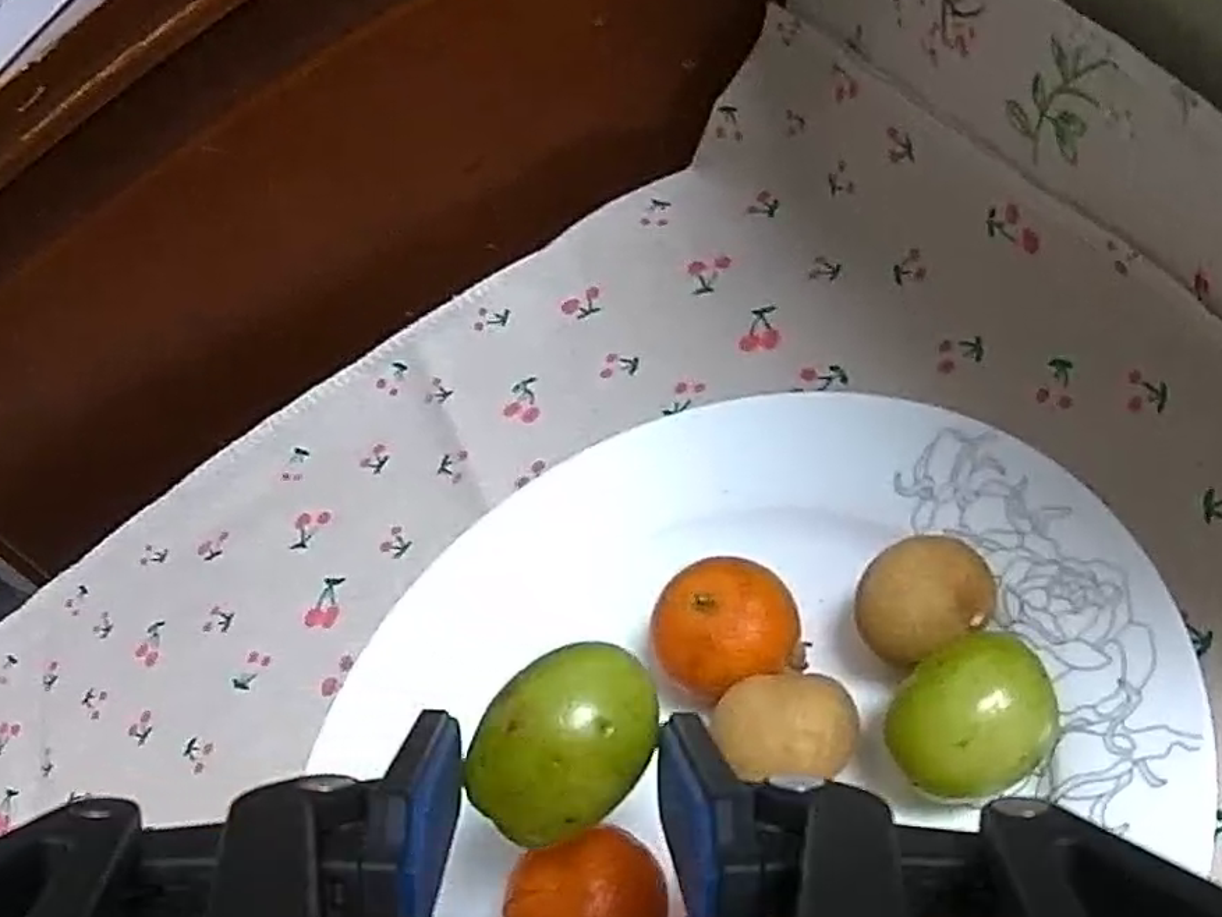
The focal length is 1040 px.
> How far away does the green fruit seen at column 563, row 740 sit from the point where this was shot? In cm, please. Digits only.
14.2
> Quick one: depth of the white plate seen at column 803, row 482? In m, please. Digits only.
0.241
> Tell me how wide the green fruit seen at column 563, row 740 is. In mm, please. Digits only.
32
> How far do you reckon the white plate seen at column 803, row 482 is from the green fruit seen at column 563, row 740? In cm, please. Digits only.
12.1
